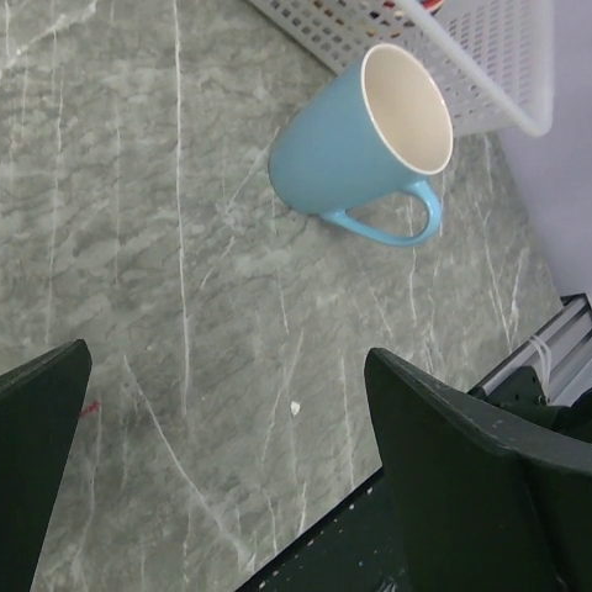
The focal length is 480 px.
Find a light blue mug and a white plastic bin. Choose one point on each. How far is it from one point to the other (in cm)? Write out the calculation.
Light blue mug: pixel (370, 138), depth ≈ 26.6 cm
White plastic bin: pixel (485, 49), depth ≈ 46.7 cm
Gap across the image ≈ 22.7 cm
Depth gap = 46.7 - 26.6 = 20.1 cm
Straight-line distance = sqrt(gap across the image^2 + depth gap^2) = sqrt(22.7^2 + 20.1^2) = 30.3 cm
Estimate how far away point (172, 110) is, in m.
0.316
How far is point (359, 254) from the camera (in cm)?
38.7
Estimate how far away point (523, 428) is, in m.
0.085
